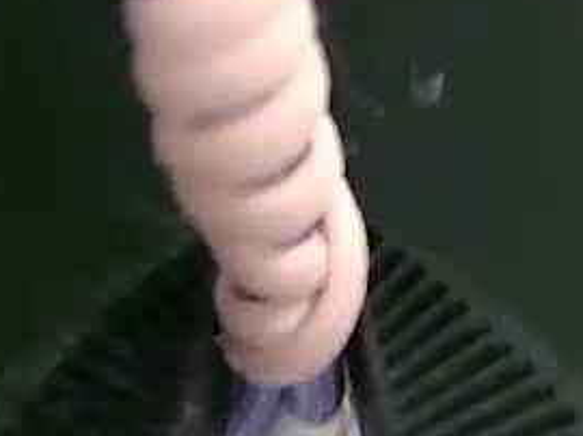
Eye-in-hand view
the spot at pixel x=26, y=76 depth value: 29 centimetres
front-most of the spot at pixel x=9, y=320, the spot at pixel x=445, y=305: the spot at pixel x=445, y=305
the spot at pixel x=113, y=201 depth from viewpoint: 31 centimetres
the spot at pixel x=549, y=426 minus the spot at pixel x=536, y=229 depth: -41 centimetres
